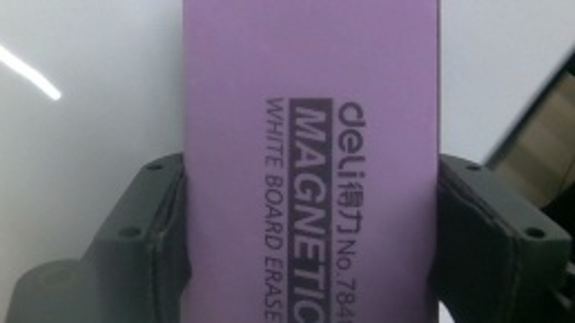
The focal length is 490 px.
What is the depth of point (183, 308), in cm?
8.6
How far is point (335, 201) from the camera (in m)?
0.084
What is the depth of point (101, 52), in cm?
11.7
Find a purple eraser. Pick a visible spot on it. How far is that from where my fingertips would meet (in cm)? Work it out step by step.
Where the fingertips would meet: pixel (302, 188), depth ≈ 11.2 cm
Purple eraser: pixel (313, 7), depth ≈ 8.1 cm
Ahead = object depth - fingertip depth = 8.1 - 11.2 = -3.1 cm
Right of the fingertips ≈ -0.1 cm
Down from the fingertips ≈ -3.2 cm
Straight-line distance = √(ahead² + right² + down²) = √((-3.1)² + (-0.1)² + (-3.2)²) = 4.5 cm
